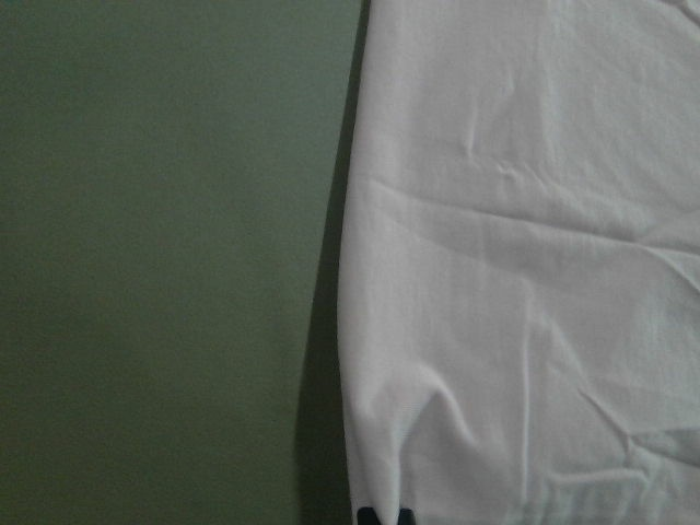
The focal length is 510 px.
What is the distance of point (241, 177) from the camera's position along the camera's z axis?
0.542ft

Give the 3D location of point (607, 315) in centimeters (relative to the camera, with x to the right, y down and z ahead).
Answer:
(9.9, 1.9, 19.6)

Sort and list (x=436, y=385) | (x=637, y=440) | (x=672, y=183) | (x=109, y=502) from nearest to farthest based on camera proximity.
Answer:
(x=109, y=502) < (x=436, y=385) < (x=637, y=440) < (x=672, y=183)

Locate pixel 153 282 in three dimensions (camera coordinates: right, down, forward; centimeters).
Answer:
(-5.9, 0.5, 15.4)

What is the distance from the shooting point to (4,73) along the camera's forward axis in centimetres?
15.0

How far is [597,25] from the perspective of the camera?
216 mm

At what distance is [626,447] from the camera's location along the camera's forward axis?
189 millimetres

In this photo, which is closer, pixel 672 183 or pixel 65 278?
pixel 65 278

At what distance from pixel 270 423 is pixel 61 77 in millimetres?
124

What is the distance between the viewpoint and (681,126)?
0.223m

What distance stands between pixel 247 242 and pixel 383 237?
0.151 ft

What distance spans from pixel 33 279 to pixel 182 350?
0.046 m

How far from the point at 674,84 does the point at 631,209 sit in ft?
0.219

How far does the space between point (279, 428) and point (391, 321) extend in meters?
0.050

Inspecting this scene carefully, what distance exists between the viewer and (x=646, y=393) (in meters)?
0.195

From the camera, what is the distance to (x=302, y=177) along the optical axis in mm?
171

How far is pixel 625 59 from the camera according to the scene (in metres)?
0.218

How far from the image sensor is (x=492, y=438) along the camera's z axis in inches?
6.87

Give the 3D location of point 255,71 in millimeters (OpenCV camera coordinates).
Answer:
(-32, -65, 171)

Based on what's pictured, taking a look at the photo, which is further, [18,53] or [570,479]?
[570,479]

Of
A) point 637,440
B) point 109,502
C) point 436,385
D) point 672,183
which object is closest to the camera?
point 109,502

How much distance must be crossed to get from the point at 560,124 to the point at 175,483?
0.189 metres

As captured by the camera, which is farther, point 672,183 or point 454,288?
point 672,183
